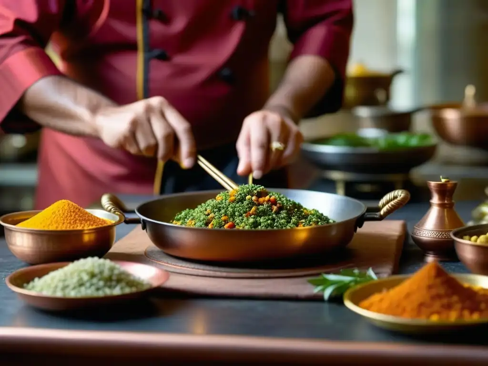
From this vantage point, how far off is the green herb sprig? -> Roughly 1.28 metres.
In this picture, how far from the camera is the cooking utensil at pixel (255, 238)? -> Roughly 1.34 metres.
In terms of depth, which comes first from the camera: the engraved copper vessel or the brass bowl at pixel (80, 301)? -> The brass bowl.
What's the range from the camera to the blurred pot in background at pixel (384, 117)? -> Roughly 2.77 metres.
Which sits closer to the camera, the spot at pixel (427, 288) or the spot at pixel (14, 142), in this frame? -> The spot at pixel (427, 288).
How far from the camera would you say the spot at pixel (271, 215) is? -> Roughly 1.42 metres.
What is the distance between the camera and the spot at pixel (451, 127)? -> Roughly 2.53 metres.
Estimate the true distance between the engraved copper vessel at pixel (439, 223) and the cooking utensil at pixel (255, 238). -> Roughly 0.26 metres.
